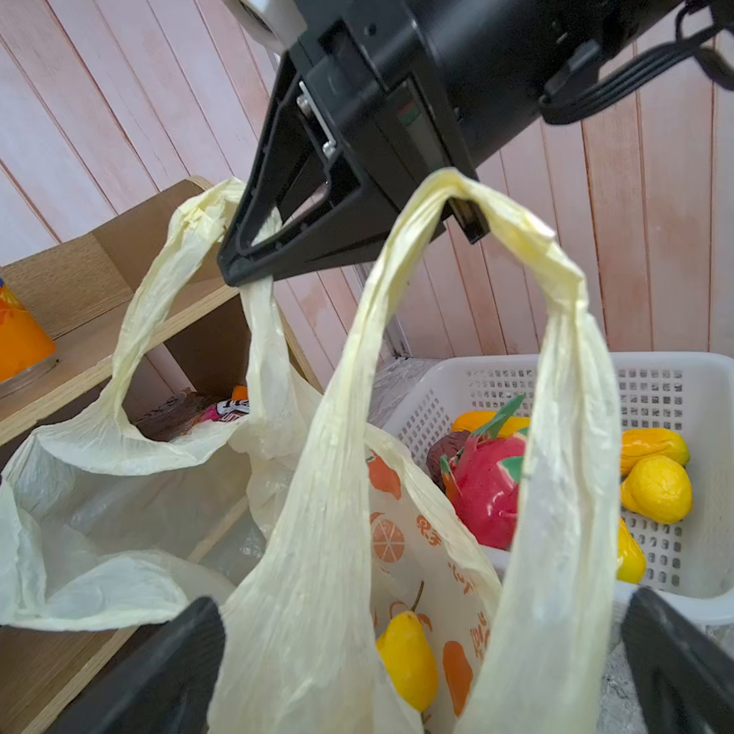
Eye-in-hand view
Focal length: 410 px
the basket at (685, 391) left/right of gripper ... Right
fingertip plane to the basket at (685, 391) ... 30.8 cm
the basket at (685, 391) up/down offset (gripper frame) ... 11.2 cm down
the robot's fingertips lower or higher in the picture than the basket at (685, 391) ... Lower
